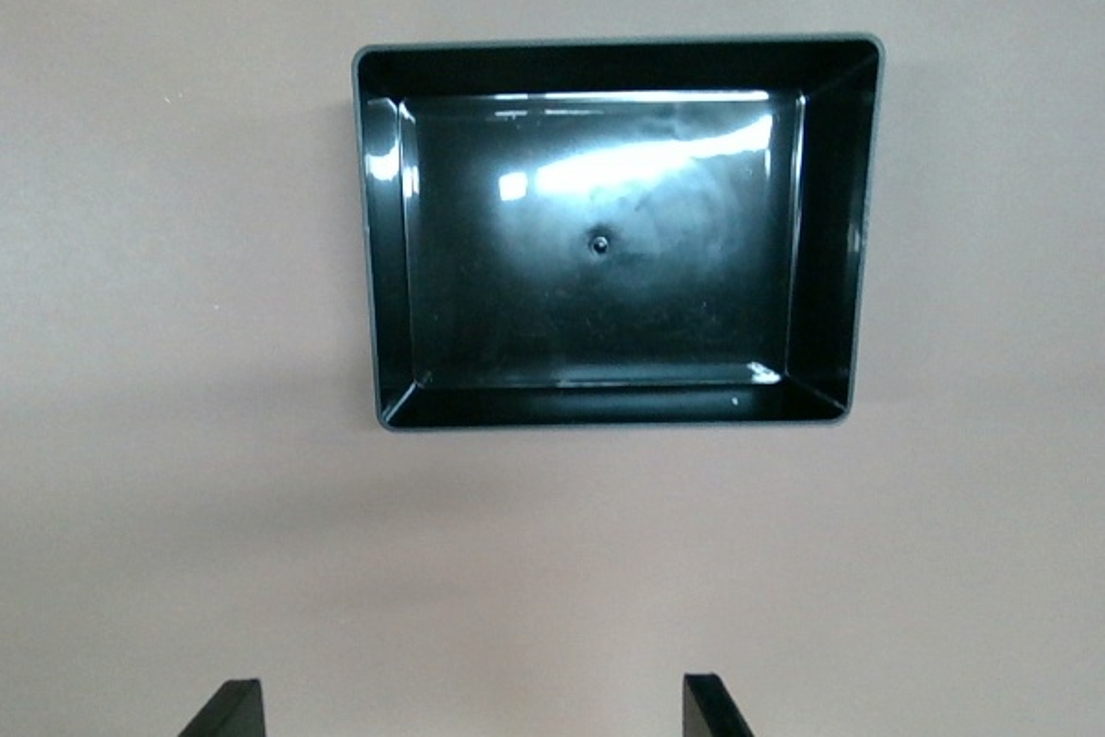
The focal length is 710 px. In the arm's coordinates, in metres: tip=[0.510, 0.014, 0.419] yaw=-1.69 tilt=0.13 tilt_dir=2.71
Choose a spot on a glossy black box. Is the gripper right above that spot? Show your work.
Glossy black box: at (611, 226)
Spot straight below the gripper: (523, 377)
Error right in the image ≈ 0.069 m
Error up in the image ≈ 0.117 m
Image right, in the arm's axes = (cos(yaw), sin(yaw)) = (cos(-1.69), sin(-1.69)) = (-0.119, -0.993)
Image up, in the arm's axes = (-sin(yaw), cos(yaw)) = (0.993, -0.119)
Move = error right × image right + error up × image up = 0.069 × (-0.119, -0.993) + 0.117 × (0.993, -0.119) = (0.108, -0.082) m
New position = tip + move = (0.510, 0.014) + (0.108, -0.082) = (0.618, -0.068) m
Distance to move = √(0.108² + (-0.082)²) = 0.136 m
Lined up (within 0.02 m)? 0.136 ≥ 0.02, so no
